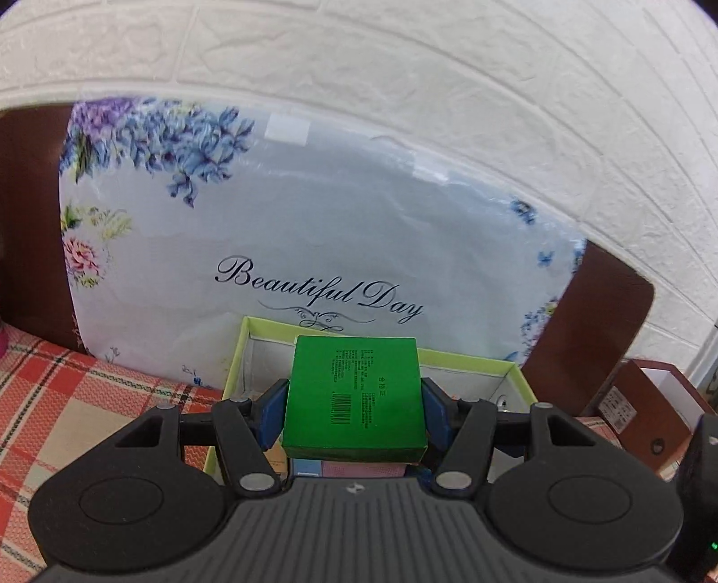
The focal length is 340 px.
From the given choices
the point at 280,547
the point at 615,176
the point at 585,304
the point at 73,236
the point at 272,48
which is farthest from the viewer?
the point at 585,304

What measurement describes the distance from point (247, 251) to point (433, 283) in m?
0.15

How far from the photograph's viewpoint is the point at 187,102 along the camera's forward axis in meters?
0.18

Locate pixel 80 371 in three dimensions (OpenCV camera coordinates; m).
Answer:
(-0.275, 0.068, 0.246)

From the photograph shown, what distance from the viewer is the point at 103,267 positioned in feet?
0.73

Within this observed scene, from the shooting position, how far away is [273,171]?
0.689ft

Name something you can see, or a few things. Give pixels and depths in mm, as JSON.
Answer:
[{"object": "open lime-green box", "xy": [467, 360], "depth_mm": 308}, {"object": "green box", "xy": [355, 396], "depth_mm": 133}, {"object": "red-checked tablecloth", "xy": [80, 403], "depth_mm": 218}, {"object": "white brick-pattern wall", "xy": [404, 67], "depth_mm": 199}]

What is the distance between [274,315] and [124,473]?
0.22 meters

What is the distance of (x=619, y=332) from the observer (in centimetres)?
34.3

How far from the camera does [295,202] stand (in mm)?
223

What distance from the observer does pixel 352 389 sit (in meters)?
0.14

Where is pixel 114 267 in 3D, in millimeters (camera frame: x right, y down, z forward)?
(-200, -30, 225)

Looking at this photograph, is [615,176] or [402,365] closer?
[402,365]

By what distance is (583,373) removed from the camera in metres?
0.37

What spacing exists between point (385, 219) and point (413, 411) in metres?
0.15

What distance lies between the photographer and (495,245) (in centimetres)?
25.8

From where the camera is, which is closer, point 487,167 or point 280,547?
point 280,547

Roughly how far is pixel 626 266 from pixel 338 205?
33.7 centimetres
